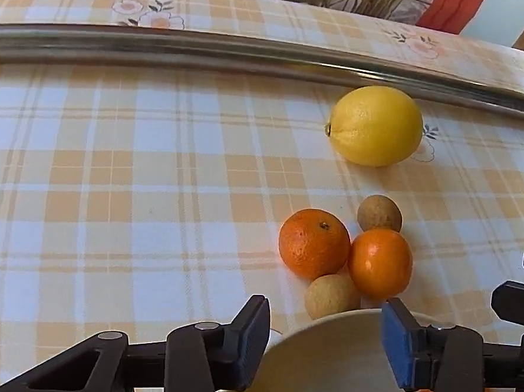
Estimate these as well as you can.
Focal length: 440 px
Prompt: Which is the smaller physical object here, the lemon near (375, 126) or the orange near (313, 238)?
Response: The orange.

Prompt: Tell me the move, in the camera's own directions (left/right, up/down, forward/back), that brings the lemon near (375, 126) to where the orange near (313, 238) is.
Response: 1.5 inches to the left, 2.5 inches down, 1.9 inches back.

